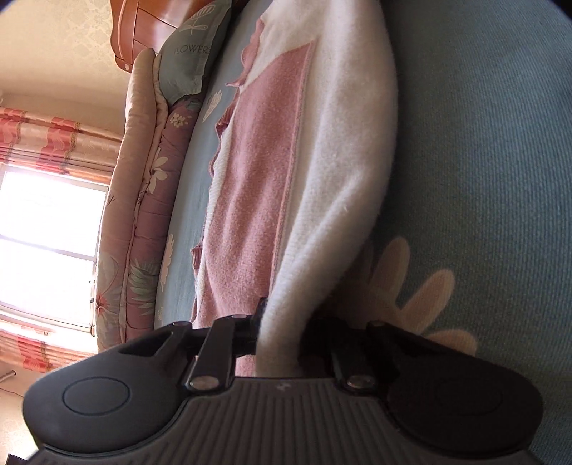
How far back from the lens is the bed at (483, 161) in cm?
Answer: 7.1 cm
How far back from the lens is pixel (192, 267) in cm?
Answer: 38.7 cm
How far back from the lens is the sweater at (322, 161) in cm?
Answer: 11.7 cm
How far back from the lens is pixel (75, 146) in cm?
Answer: 168.2 cm
